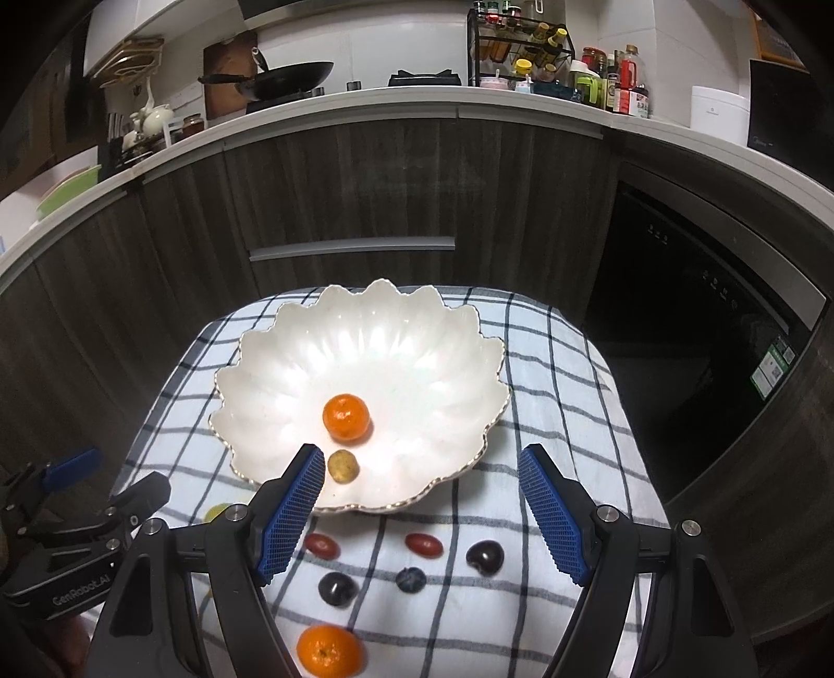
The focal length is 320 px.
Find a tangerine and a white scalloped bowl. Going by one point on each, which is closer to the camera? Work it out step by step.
Tangerine: pixel (345, 418), depth ~ 27.7 cm
White scalloped bowl: pixel (418, 359), depth ~ 36.8 cm
Depths: 27.7 < 36.8
Answer: tangerine
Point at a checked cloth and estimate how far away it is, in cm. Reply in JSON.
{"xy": [467, 625], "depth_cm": 17.4}
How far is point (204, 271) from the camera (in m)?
0.821
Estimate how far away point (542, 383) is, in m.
0.342
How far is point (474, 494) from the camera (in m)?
0.258
